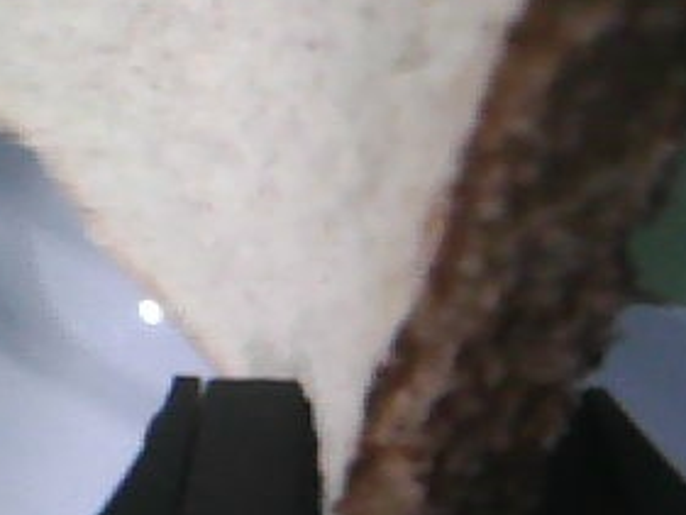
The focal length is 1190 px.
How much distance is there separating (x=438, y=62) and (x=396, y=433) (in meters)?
0.030

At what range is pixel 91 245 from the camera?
235 millimetres

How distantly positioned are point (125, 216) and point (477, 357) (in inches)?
2.96

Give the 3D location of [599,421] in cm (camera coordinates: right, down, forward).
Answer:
(2.2, 1.4, 10.2)

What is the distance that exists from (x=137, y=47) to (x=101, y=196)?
0.023 meters

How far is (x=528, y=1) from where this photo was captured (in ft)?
0.255

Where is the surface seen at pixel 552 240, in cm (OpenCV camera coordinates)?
(1.4, -0.1, 8.1)

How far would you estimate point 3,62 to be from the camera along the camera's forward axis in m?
0.159

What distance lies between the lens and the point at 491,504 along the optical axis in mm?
90

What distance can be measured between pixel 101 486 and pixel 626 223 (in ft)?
0.699

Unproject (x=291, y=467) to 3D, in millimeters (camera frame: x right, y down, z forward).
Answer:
(-4, 17, 98)

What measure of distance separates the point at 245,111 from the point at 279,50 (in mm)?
10

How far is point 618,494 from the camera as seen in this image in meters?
0.093

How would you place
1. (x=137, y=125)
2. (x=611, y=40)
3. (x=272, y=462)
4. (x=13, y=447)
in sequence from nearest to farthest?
(x=611, y=40) < (x=272, y=462) < (x=137, y=125) < (x=13, y=447)

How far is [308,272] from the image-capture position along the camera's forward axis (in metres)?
0.118

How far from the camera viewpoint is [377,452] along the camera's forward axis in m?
0.087

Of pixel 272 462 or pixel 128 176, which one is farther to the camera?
pixel 128 176

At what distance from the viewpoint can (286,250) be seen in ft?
0.398

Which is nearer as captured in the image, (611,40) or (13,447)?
(611,40)

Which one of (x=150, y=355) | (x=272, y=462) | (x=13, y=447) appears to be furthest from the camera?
(x=13, y=447)

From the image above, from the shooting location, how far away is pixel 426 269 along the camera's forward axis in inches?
3.27

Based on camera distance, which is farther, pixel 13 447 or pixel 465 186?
pixel 13 447
